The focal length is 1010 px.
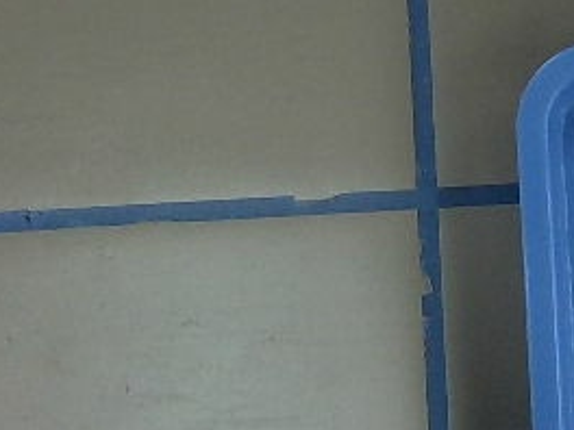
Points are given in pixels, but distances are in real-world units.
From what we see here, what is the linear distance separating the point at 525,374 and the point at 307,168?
145 mm

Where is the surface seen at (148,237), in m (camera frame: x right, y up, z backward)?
(-0.068, -0.011, -0.500)

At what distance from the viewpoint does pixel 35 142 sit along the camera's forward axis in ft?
1.654

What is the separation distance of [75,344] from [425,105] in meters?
0.209

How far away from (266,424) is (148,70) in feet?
0.600

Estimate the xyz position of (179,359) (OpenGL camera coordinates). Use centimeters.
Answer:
(-5.3, -7.1, -50.1)

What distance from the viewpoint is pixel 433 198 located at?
48.3cm

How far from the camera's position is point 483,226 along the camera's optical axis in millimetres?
481

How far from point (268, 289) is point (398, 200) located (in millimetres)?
77

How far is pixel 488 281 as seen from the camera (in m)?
0.482

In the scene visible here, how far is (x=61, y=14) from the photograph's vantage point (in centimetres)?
49.9

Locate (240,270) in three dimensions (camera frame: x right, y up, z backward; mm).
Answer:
(-23, -27, -495)

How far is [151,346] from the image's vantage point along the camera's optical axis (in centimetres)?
50.2

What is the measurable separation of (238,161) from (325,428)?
0.138 m

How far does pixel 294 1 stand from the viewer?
0.486 meters

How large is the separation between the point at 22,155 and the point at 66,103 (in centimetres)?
3.4

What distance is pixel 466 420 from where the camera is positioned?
48.6cm

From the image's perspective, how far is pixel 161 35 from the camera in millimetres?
494
